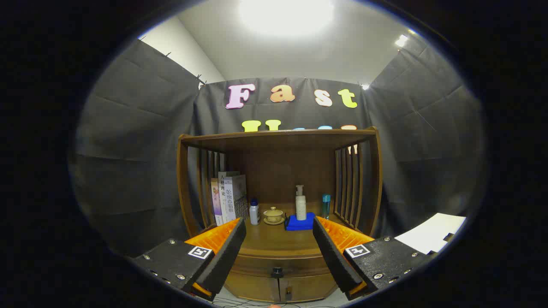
Question: Where along the depth axis is the pump bottle located at (301, 205), counting from the camera?
Answer: ~21.7 in

Question: Say whether the teal bottle located at (326, 205) is located less than 40 in from the camera that shot this. (Y/N)
Answer: Y

Question: Has the blue cloth located at (300, 223) got more than 10 in of space between it and the camera? (Y/N)
Answer: Y

Question: The surface at (362, 91) is how far from the camera?
Answer: ~50.7 in

Question: Estimate how far from the lens the small white bottle located at (254, 212) is.
Answer: ~20.4 in

Question: Is the saucer located at (279, 222) farther from the camera than the surface at (384, 230), or is it the other way around?
Answer: the surface at (384, 230)

Question: How far is the surface at (233, 96) from where the picture was taken?
Answer: ~49.6 in

Question: Is the distance from the camera to the surface at (317, 190) smaller than the distance from the camera to the surface at (274, 109)? (Y/N)
Answer: Y

